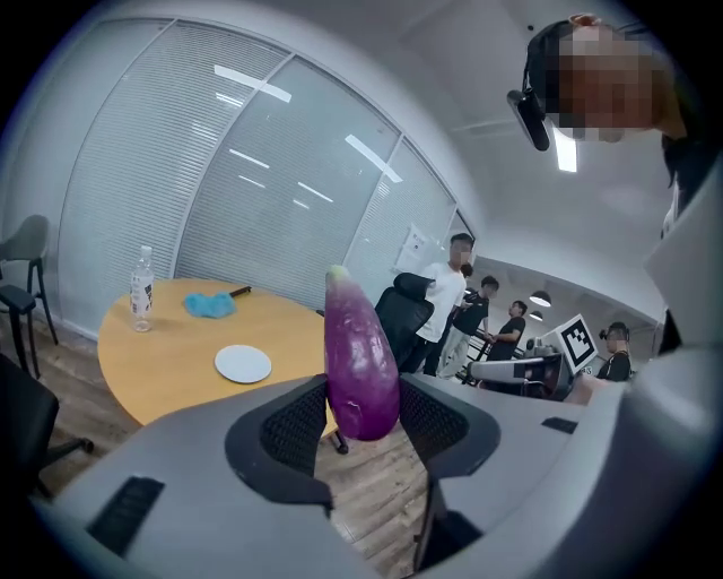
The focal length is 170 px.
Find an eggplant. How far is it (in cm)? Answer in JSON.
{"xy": [357, 360], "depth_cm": 10.4}
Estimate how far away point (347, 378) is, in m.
0.099
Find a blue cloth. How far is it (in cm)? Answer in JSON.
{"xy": [208, 302], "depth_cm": 51.3}
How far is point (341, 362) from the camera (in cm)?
10.5
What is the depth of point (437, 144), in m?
1.403
